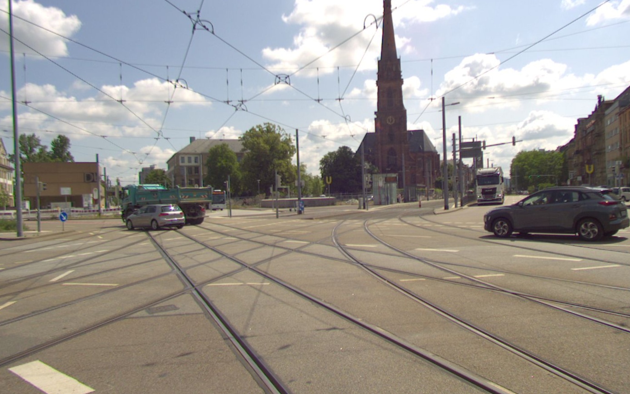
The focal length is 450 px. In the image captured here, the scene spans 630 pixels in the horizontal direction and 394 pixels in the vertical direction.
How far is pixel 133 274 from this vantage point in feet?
35.7

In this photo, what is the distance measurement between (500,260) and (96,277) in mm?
9283

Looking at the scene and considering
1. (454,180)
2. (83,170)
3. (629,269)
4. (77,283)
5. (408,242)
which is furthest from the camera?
(83,170)

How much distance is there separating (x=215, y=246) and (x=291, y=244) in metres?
2.96

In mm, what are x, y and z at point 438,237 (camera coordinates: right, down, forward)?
(5036, 1592, 18103)

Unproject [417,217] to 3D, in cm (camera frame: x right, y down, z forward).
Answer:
(961, 190, 4163)

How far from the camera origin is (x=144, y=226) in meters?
26.6

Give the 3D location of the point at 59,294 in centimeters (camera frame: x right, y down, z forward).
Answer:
(-471, 176, 868)

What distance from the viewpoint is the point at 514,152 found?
40.7 meters

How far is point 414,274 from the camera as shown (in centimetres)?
891

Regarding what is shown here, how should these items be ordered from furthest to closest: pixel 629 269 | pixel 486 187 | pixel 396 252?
pixel 486 187, pixel 396 252, pixel 629 269

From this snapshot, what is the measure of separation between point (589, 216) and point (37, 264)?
16.3m

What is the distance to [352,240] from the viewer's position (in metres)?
18.2

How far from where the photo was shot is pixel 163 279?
9817mm

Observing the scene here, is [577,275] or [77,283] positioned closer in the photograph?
[577,275]

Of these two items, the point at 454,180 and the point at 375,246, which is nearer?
the point at 375,246

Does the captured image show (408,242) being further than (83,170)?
No

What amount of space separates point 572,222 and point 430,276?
6513mm

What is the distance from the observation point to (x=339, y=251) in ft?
45.5

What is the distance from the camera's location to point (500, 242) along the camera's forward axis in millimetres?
14735

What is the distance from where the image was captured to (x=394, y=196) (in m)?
62.5

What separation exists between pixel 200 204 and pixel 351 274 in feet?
71.3

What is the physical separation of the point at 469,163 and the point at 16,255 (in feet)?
119
